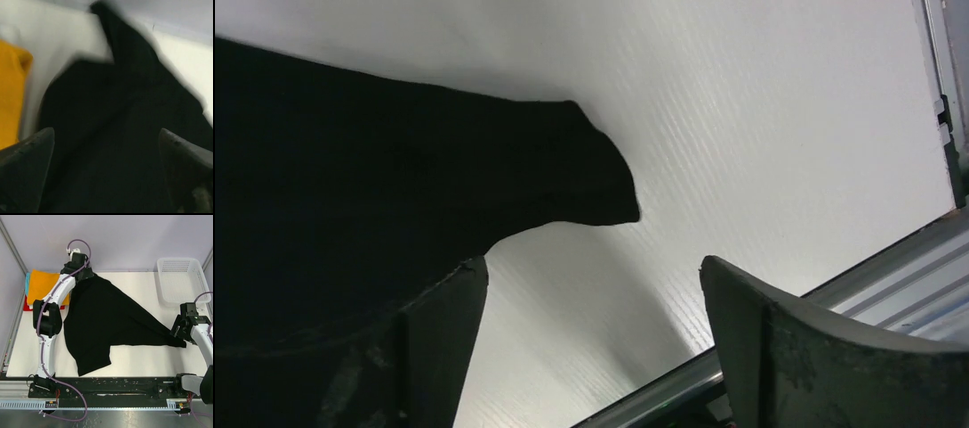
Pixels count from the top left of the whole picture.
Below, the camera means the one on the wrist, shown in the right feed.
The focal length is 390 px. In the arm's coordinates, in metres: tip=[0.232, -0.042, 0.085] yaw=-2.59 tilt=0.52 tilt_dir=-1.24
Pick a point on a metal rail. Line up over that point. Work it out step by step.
Metal rail: pixel (873, 268)
Spot straight below the gripper: (577, 198)
Offset right in the image ≈ 0.214 m
Offset up in the image ≈ -0.064 m
Image right, in the arm's axes = (cos(yaw), sin(yaw)) = (cos(-2.59), sin(-2.59)) = (-0.852, -0.524)
Image up, in the arm's axes = (-sin(yaw), cos(yaw)) = (0.524, -0.852)
Move = offset right × image right + offset up × image up = 0.214 × (-0.852, -0.524) + (-0.064) × (0.524, -0.852) = (-0.216, -0.058) m
Target = tip + move = (0.232, -0.042) + (-0.216, -0.058) = (0.016, -0.100) m
Length of the move = √((-0.216)² + (-0.058)²) = 0.224 m
Lined up already (within 0.02 m)? 0.224 ≥ 0.02, so no
